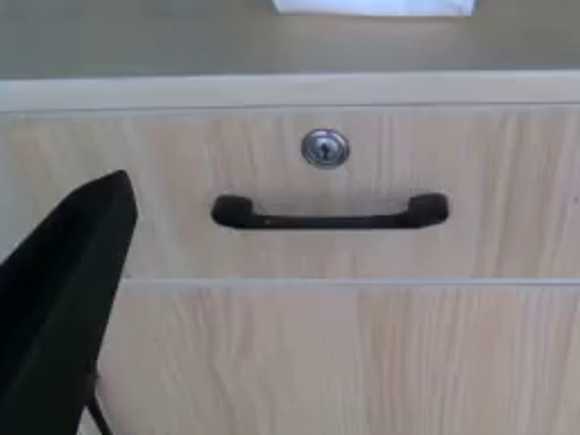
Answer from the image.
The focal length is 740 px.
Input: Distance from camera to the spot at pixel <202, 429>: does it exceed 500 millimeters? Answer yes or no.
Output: Yes.
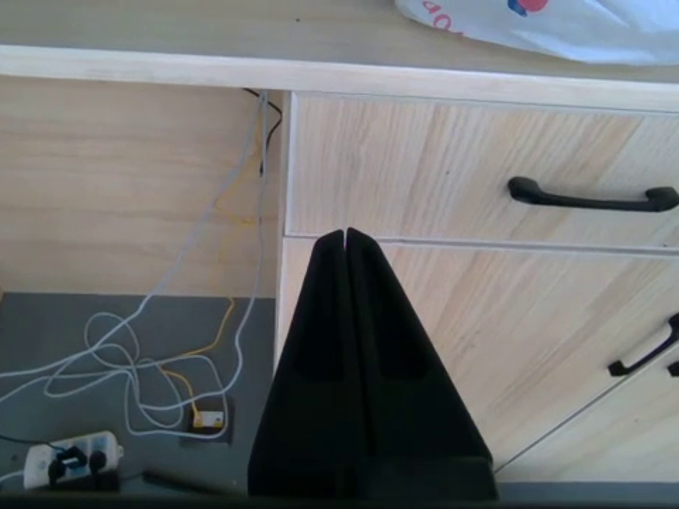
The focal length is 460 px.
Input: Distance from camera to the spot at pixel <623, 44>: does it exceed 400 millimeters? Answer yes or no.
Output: No.
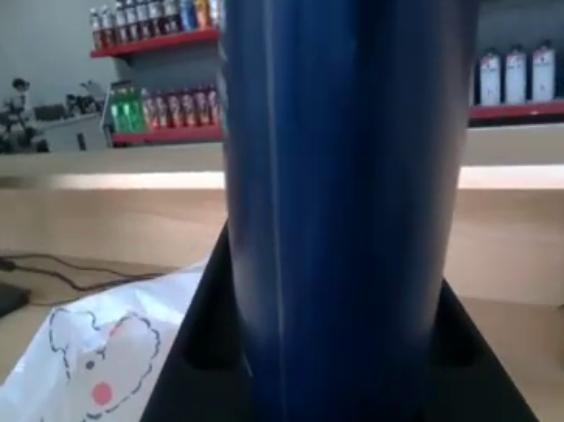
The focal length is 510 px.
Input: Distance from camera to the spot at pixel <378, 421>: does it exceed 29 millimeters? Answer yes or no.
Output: Yes.
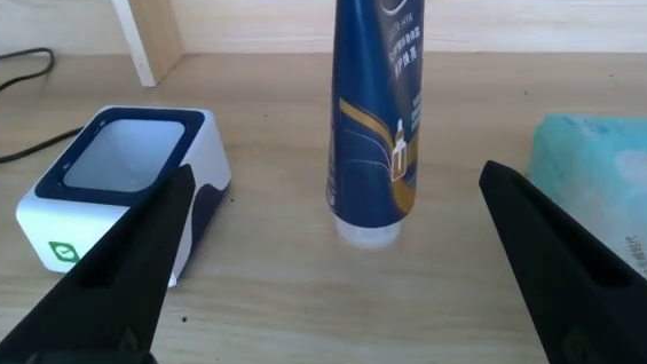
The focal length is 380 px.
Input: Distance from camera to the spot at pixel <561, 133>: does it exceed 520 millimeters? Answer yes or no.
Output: No.
